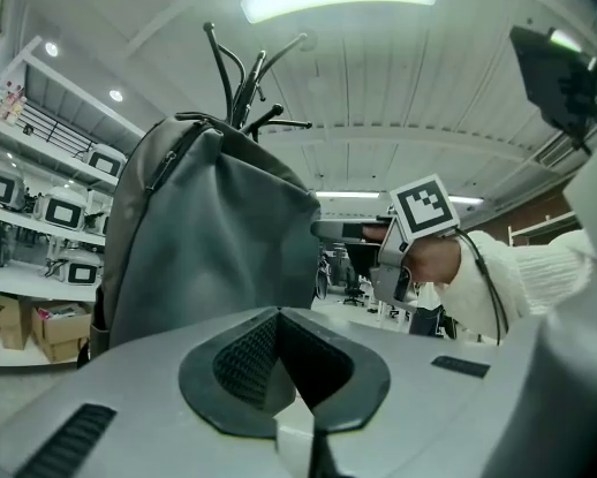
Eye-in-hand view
Is the bag at (208, 242) further back in the scene than point (357, 160)? Return a boolean.

false

Can you tell how far point (353, 122) is from the camera (feet)?

6.2 ft

Does point (414, 248) or point (171, 100) sit farther from the camera?

point (171, 100)

Going by depth from the camera, is point (333, 200) the nearer one relative to point (183, 89)? Return a boolean.

false

Please report the distance between the lens and point (301, 146). [feet]

8.0 ft

What is the distance between the bag at (208, 242) and point (414, 248), measured point to point (feet)?

0.7 ft

